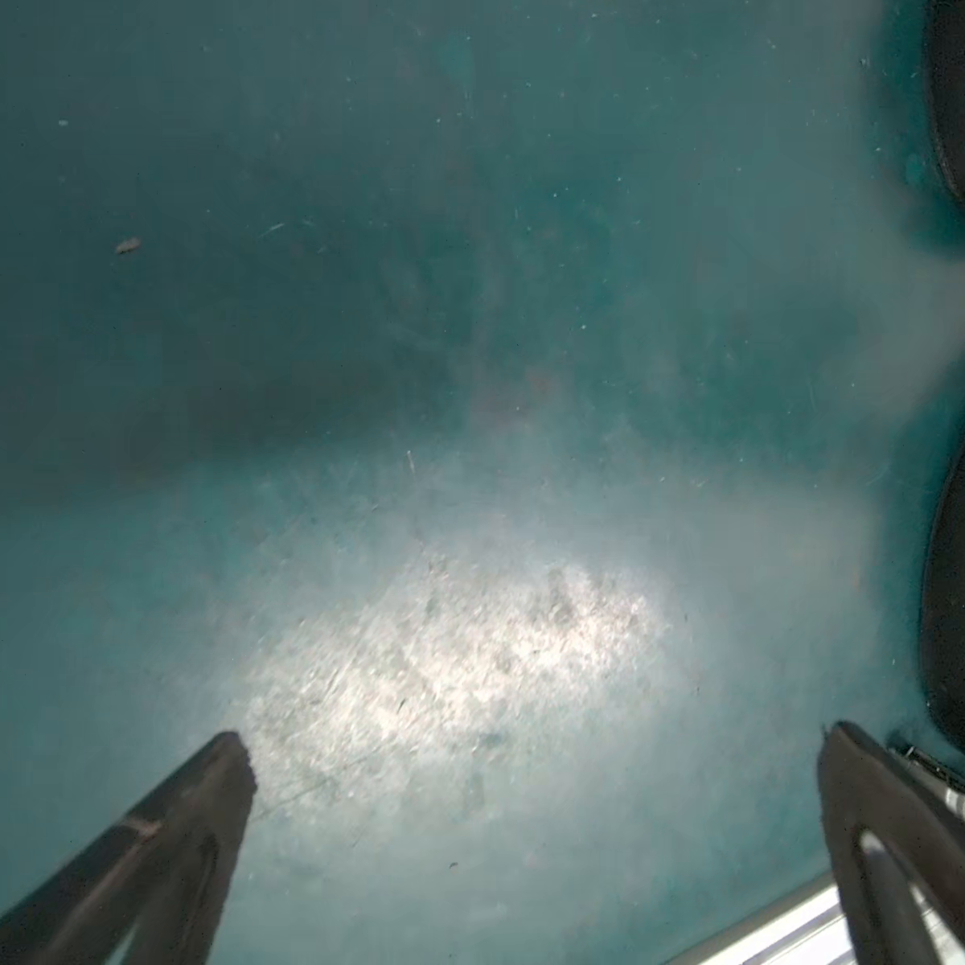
hand-cam up/down offset from the gripper's centerline to the back belt at [962, 126] (centimetres) = 11 up
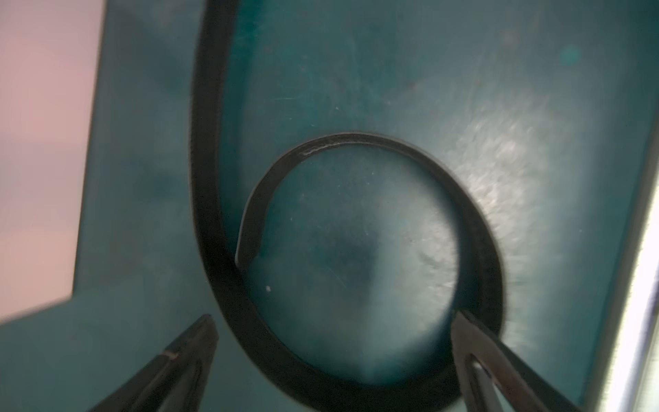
hand-cam up/down offset from the gripper's centerline to the loose belt at [208, 160] (centimetres) = 3 up
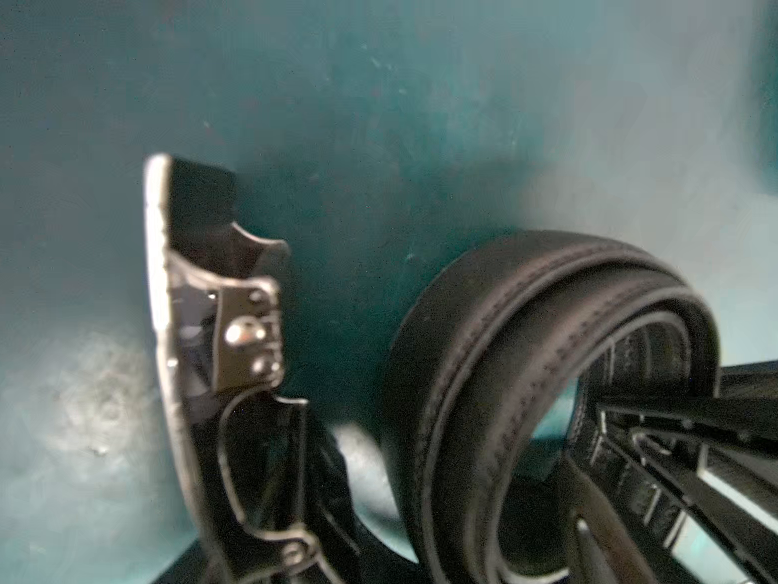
hand-cam up/down offset from the gripper's centerline to the coiled belt at [481, 324] (centimetres) = 5 up
